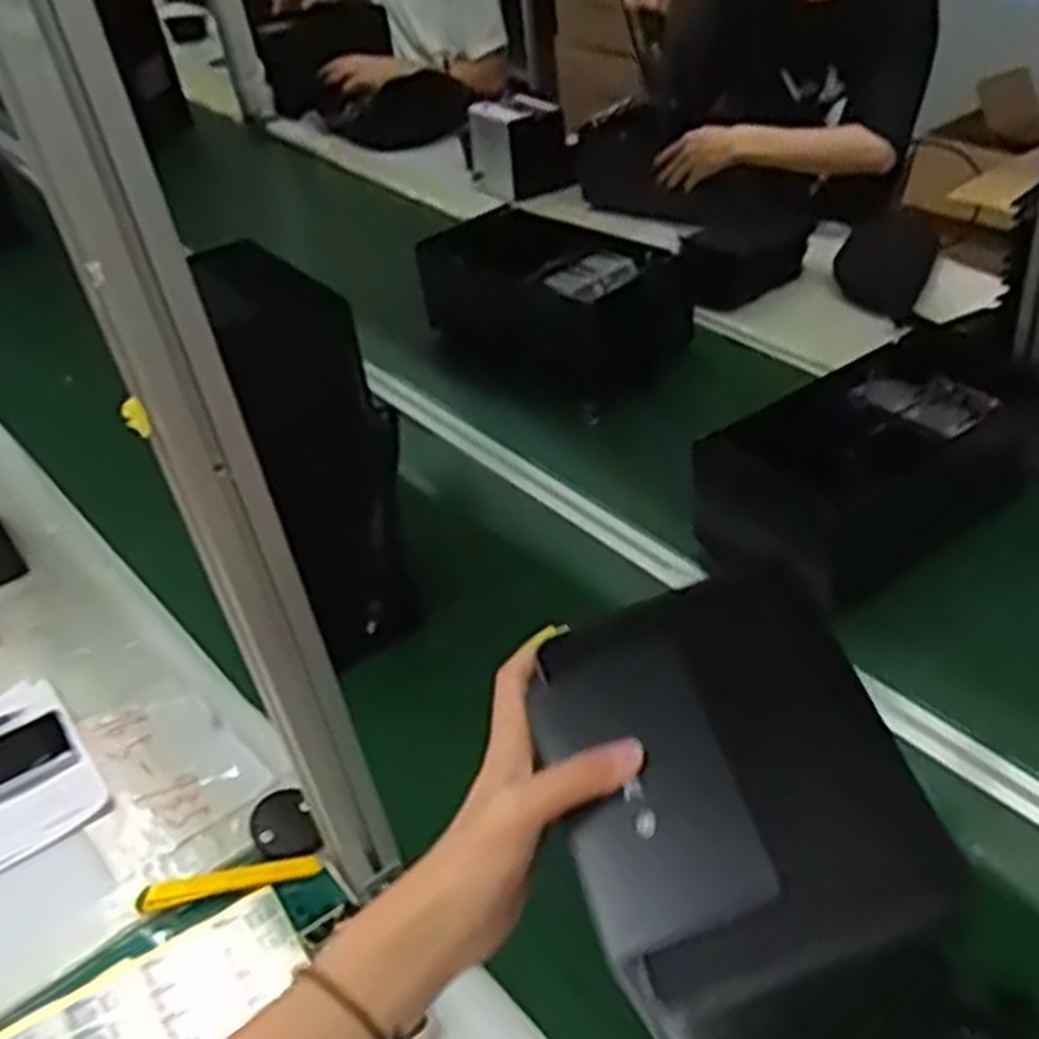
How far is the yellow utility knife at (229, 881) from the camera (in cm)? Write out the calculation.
Opposite edges: (135, 904), (322, 860)
Real size parallel to the image plane: about 15.4 cm
Size in pixels = sqrt((322 - 135)^2 + (904 - 860)^2) = 192 px
Focal length: about 1050 px
Depth = focal length * real size / size in pixels = 1050 * 15.4 / 192 = 84.2 cm
